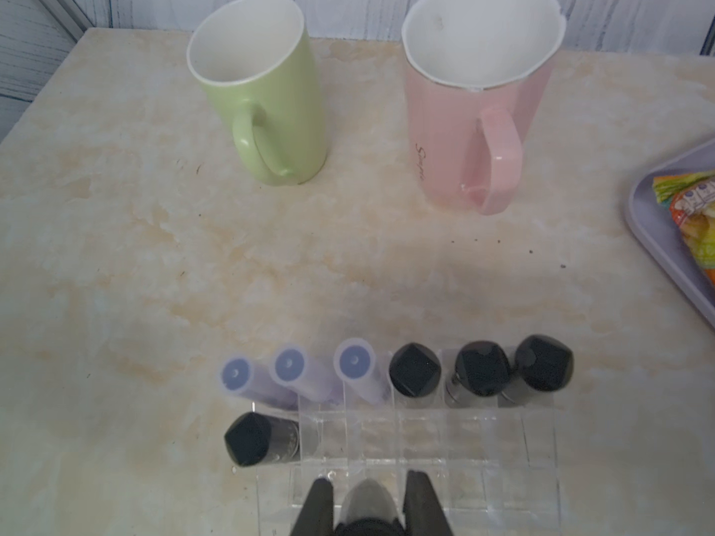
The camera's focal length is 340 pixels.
Tell me: the spot at (698, 383) or the spot at (39, 13), which is nearer the camera?
the spot at (698, 383)

dist the spot at (624, 332) to the spot at (39, 13)? A rough figure will do.
0.70m

depth from camera for the spot at (204, 429)
A rough figure will do.
0.23m

Distance of the spot at (698, 383) relative to the spot at (204, 429)? A rough figure will do.
0.31m

